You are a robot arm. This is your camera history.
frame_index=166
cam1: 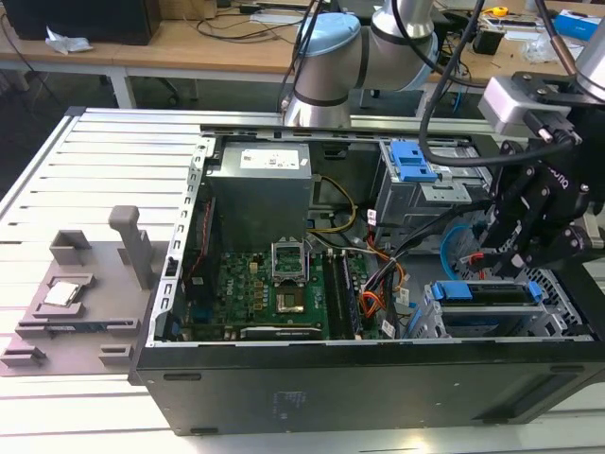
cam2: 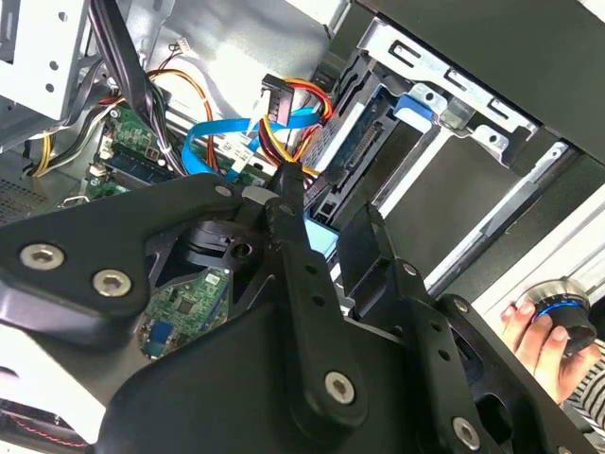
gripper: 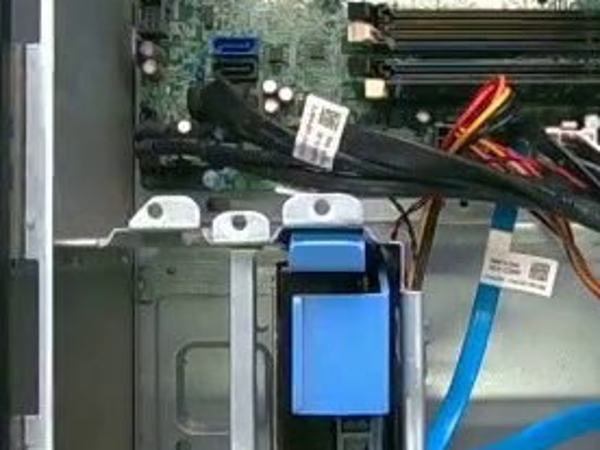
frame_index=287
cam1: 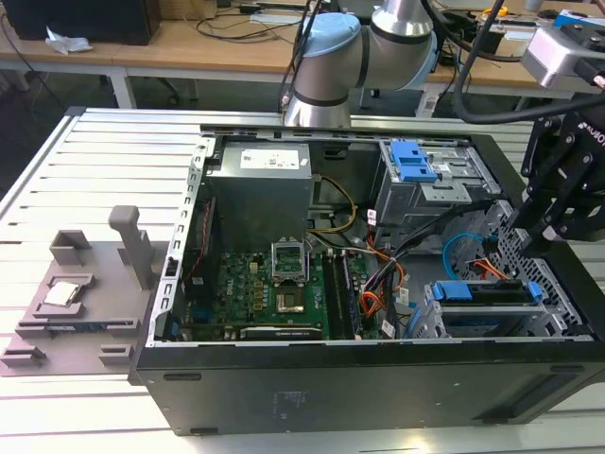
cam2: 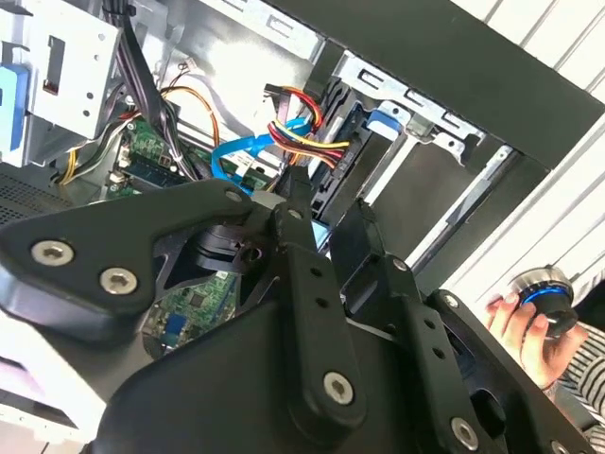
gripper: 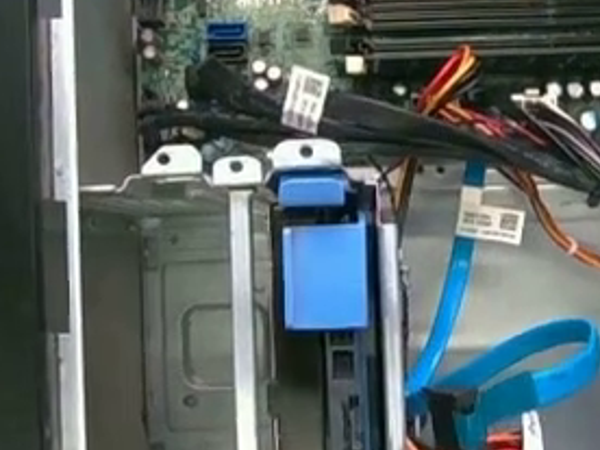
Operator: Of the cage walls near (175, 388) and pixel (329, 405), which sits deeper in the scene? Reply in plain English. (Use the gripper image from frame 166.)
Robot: Comparing the cage walls near (175, 388) with pixel (329, 405), the object at greater depth is the cage walls near (175, 388).
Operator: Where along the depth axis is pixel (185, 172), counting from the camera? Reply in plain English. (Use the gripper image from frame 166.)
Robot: From the lens, pixel (185, 172) is about 33.0 cm away.
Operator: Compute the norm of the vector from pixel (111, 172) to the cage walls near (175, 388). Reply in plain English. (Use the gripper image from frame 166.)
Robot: Taking depth into account, pixel (111, 172) and the cage walls near (175, 388) are 9.6 cm apart.
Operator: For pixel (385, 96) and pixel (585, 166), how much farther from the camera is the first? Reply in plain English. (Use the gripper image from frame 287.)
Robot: Compared with pixel (585, 166), pixel (385, 96) is farther from the lens by 6.5 cm.
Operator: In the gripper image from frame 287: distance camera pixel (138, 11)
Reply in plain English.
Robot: The photo places pixel (138, 11) at a depth of 35.9 cm.
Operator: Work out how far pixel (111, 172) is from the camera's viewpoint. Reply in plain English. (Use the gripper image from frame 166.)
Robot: Measured from the camera, pixel (111, 172) is 29.8 cm away.
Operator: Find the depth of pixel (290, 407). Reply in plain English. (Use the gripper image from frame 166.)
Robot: The depth of pixel (290, 407) is 19.3 cm.
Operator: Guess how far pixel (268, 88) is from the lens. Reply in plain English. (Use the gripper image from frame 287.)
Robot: The distance between the camera and pixel (268, 88) comes out to 36.4 cm.
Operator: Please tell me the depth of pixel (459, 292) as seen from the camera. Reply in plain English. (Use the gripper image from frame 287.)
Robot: Along the camera's viewing axis, pixel (459, 292) is 31.6 cm out.
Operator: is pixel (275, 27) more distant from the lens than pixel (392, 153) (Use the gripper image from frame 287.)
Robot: Yep.
